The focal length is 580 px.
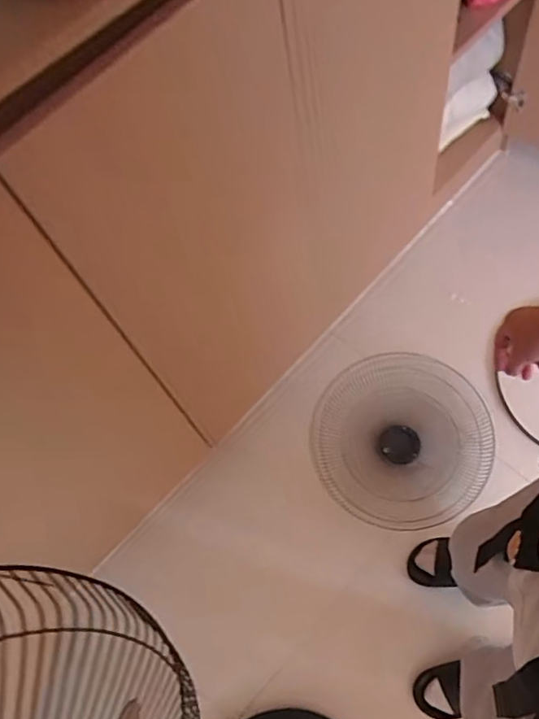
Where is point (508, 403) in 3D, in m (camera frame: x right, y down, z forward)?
(0.584, 0.105, 1.324)

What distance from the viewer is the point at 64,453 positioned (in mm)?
1148

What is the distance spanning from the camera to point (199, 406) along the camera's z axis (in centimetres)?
181.8

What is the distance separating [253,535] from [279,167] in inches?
32.27

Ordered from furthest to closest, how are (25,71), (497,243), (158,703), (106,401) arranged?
1. (497,243)
2. (106,401)
3. (25,71)
4. (158,703)

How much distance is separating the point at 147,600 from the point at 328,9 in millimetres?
1125

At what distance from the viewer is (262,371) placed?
189.2cm

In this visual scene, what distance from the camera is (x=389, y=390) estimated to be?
1.380 meters

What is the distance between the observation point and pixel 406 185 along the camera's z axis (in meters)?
1.704

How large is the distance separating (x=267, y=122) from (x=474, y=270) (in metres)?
0.695

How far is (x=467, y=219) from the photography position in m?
1.702

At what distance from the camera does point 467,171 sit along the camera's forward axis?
176.1 centimetres

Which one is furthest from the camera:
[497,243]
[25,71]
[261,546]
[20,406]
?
[497,243]

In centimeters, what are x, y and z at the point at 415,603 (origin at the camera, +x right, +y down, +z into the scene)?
(30.5, 51.7, 112.1)

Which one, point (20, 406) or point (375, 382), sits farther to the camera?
point (375, 382)

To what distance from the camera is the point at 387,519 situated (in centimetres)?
121.6

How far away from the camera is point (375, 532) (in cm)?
119.9

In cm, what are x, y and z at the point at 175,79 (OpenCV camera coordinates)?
(-11.6, -38.6, 96.6)

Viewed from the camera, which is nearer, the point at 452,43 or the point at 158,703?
the point at 158,703

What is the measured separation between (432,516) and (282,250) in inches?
32.18

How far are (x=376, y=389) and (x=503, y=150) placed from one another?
3.213 ft

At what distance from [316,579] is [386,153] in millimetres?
1086

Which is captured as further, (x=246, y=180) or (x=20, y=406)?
(x=246, y=180)
